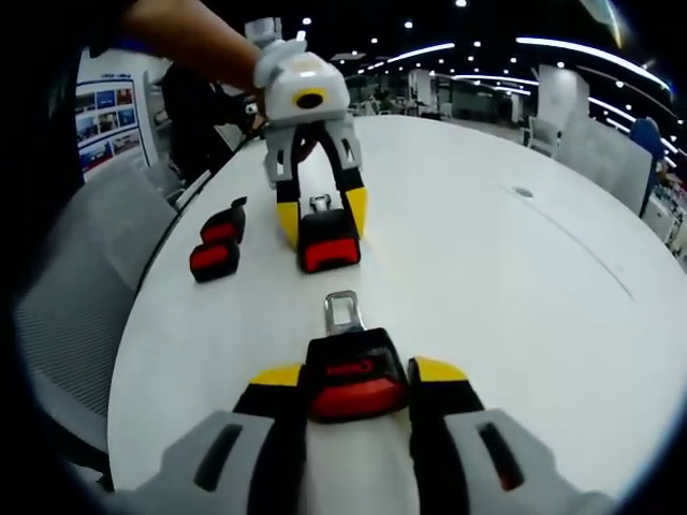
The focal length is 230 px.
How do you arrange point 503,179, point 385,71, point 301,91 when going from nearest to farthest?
point 301,91, point 503,179, point 385,71

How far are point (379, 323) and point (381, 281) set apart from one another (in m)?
0.040

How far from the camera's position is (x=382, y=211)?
0.867 feet

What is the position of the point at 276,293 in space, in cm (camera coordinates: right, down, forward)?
(-6.1, 2.4, 17.8)

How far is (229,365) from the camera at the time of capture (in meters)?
0.128

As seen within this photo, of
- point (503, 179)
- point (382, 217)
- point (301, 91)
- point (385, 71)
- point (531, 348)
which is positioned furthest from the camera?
point (385, 71)

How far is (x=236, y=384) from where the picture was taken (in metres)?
0.118

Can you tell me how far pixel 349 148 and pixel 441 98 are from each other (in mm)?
6113

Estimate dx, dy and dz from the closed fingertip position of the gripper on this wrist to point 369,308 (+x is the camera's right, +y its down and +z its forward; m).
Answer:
(0.010, -0.030, 0.034)

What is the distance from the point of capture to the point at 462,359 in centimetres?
12.0

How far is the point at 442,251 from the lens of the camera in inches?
7.84

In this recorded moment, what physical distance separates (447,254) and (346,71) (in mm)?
6535

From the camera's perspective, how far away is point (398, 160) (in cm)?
42.8

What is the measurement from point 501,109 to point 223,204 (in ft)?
20.621

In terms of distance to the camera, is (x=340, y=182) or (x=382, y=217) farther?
(x=382, y=217)

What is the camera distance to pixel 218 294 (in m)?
0.181

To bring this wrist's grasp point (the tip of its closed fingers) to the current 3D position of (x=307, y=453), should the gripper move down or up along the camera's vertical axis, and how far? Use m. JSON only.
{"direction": "down", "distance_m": 0.037}

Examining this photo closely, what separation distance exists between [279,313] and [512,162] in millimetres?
606

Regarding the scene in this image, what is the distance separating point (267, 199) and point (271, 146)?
15.4 centimetres

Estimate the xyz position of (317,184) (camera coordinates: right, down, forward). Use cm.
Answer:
(-5.6, -13.4, 36.0)

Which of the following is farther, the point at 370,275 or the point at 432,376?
the point at 370,275

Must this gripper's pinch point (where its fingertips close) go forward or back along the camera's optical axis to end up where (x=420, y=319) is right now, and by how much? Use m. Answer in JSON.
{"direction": "forward", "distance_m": 0.022}

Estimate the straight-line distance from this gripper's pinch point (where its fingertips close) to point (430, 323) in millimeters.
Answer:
58

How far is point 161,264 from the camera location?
0.768 feet

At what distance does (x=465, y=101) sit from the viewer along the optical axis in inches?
158.33

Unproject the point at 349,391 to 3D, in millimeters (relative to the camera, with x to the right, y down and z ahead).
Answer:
(-1, 57, 91)

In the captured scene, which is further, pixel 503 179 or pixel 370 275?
pixel 503 179
